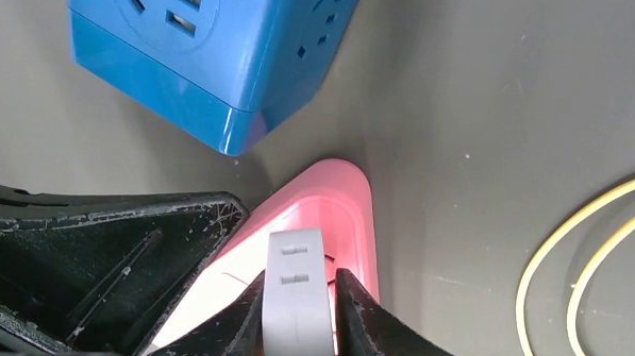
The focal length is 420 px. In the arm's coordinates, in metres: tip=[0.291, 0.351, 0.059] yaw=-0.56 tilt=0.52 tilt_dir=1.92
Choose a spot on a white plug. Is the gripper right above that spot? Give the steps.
White plug: at (299, 354)
Going straight down, the gripper lands at: (349, 217)
Gap right in the picture ~ 0.019 m (measured parallel to the ground, though from here the point appears left of the landing spot)
Gap up in the picture ~ 0.015 m (measured parallel to the ground, though from here the point appears below the landing spot)
Picture right, in the arm's axes = (cos(yaw), sin(yaw)) = (cos(-0.56), sin(-0.56)) = (0.847, -0.531)
Picture up, in the arm's axes = (-sin(yaw), cos(yaw)) = (0.531, 0.847)
Move = gap right * picture right + gap up * picture up = 0.019 * (0.847, -0.531) + 0.015 * (0.531, 0.847) = (0.024, 0.003) m
Goal = tip + move = (0.291, 0.351) + (0.024, 0.003) = (0.315, 0.354) m
Length of the move = sqrt(0.024**2 + 0.003**2) = 0.024 m
Lined up (within 0.02 m)? 0.024 >= 0.02, so no
